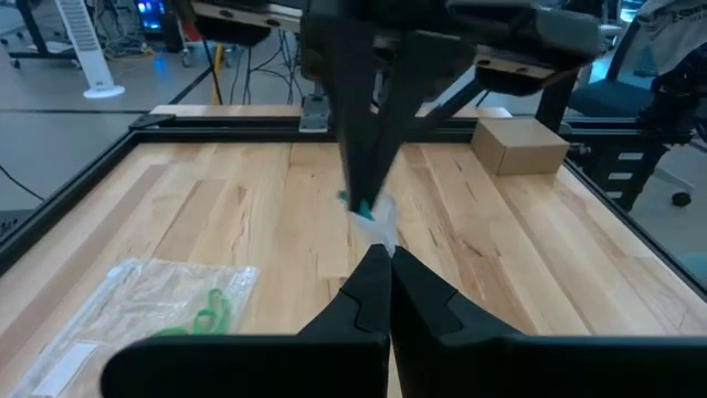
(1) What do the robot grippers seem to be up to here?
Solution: handling a small whitish and teal item
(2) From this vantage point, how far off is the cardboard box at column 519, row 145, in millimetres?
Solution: 536
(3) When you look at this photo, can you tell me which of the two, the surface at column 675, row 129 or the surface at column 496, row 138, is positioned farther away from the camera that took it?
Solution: surface at column 675, row 129
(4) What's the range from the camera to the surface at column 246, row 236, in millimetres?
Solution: 429
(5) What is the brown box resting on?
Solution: the wooden tabletop
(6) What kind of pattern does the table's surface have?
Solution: wood grain in long planks
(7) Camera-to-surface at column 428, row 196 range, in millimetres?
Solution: 507
